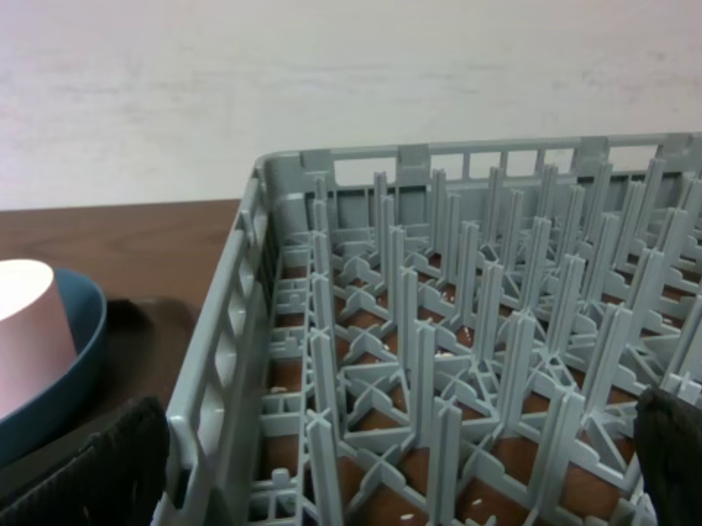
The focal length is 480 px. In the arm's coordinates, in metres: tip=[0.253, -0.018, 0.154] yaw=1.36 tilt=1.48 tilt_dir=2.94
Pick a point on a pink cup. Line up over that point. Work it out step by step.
Pink cup: pixel (0, 338)
Spot straight below the gripper: below the picture
Error right in the picture: about -0.213 m
Error up in the picture: about 0.130 m
Picture right, in the arm's axes = (cos(yaw), sin(yaw)) = (cos(1.36), sin(1.36)) = (0.209, 0.978)
Picture up, in the arm's axes = (-sin(yaw), cos(yaw)) = (-0.978, 0.209)
Move = error right * picture right + error up * picture up = -0.213 * (0.209, 0.978) + 0.130 * (-0.978, 0.209) = (-0.172, -0.181) m
New position = tip + move = (0.253, -0.018) + (-0.172, -0.181) = (0.081, -0.199) m
Distance to move = sqrt((-0.172)^2 + (-0.181)^2) = 0.250 m
Lined up to begin with (within 0.02 m)? 0.250 >= 0.02, so no
